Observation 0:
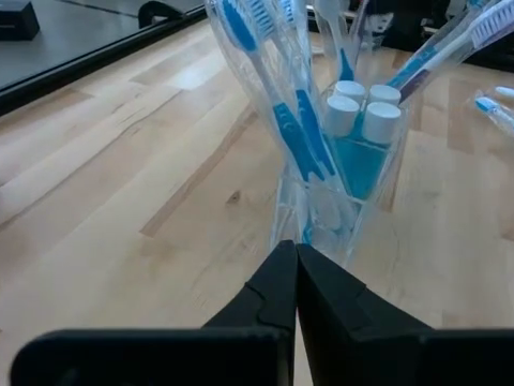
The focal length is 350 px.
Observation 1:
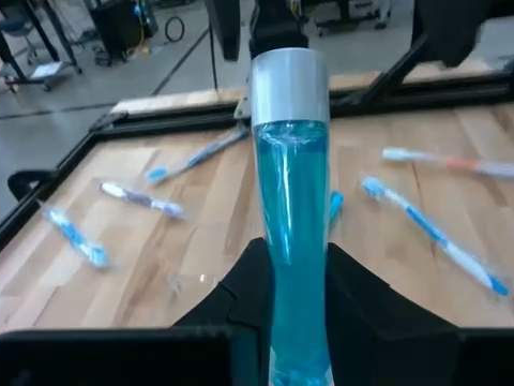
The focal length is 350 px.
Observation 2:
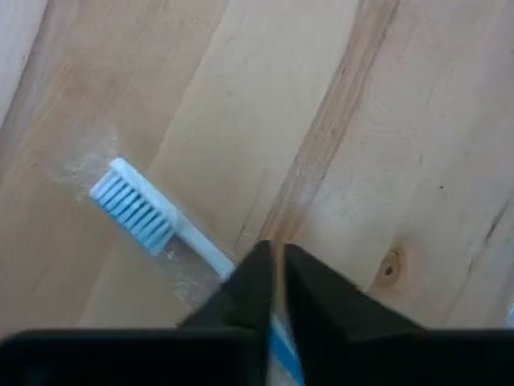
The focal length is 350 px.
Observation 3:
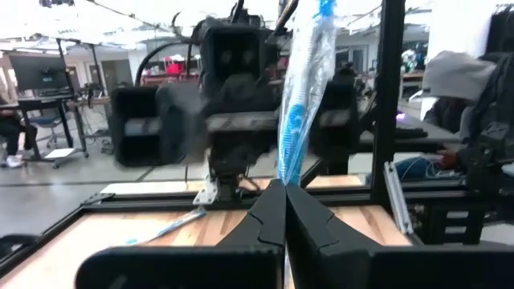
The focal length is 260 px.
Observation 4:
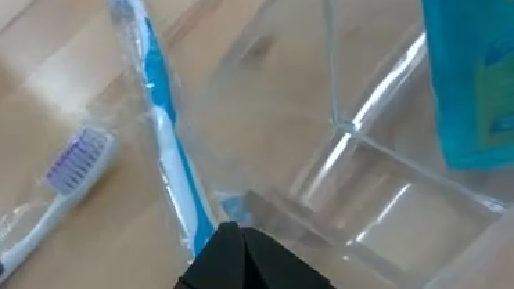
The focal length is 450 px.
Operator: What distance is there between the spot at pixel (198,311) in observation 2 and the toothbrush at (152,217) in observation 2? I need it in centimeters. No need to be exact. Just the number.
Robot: 4
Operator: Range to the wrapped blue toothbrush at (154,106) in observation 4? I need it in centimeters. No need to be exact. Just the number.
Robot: 18
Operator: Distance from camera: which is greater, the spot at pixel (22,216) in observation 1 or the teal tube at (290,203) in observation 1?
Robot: spot at pixel (22,216) in observation 1
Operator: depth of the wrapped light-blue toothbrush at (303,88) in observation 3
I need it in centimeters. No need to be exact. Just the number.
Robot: 12
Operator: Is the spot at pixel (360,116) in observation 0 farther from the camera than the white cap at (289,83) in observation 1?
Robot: yep
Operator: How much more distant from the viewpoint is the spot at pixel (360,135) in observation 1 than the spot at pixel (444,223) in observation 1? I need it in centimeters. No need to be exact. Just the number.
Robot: 16
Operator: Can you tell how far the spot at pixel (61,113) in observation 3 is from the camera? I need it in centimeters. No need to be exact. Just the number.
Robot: 412
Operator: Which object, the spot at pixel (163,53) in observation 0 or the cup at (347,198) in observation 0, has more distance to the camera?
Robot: spot at pixel (163,53) in observation 0
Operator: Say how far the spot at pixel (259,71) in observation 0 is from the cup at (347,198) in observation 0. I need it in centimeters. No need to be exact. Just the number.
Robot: 11
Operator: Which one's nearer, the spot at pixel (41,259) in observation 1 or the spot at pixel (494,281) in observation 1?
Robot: spot at pixel (494,281) in observation 1
